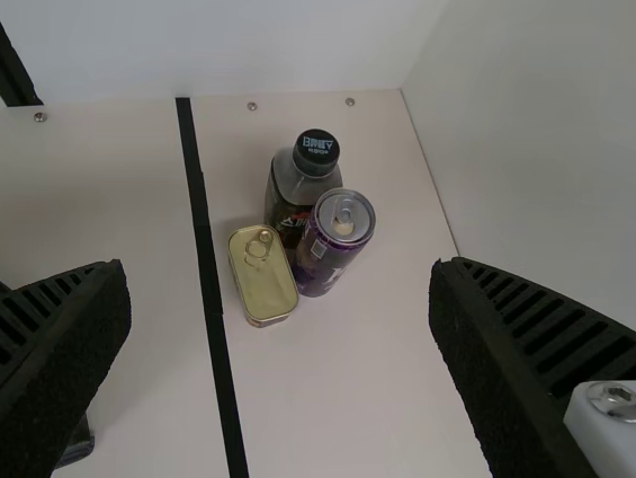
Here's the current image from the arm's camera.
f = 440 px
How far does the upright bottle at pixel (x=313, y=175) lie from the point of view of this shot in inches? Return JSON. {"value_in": 15.5}
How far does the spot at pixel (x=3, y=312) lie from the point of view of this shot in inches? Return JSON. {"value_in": 3.3}
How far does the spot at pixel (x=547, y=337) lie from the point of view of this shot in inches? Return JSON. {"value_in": 3.2}
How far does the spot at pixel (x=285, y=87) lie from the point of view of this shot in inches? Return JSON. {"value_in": 23.8}
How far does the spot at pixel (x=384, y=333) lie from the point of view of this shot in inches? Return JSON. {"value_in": 19.9}
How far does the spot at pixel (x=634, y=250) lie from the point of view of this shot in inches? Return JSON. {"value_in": 13.7}
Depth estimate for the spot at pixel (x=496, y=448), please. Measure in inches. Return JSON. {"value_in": 3.0}
